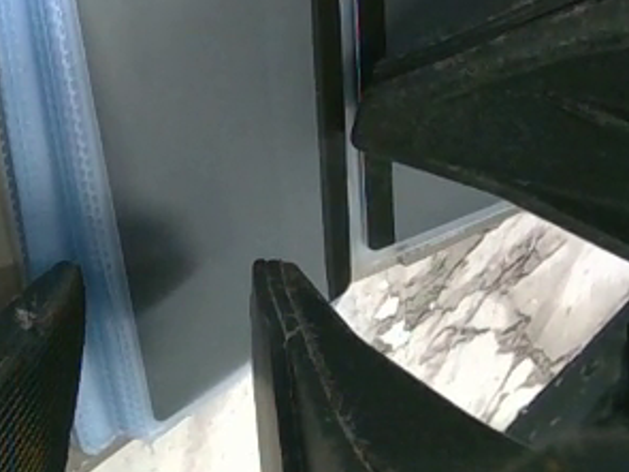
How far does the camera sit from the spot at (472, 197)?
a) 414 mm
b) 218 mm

b

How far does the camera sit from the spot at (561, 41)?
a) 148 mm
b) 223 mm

a

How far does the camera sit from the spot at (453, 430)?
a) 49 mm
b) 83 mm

b

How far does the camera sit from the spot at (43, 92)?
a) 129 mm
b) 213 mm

a

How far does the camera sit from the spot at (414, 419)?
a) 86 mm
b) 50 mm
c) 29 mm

a

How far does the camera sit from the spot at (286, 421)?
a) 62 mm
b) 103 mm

b

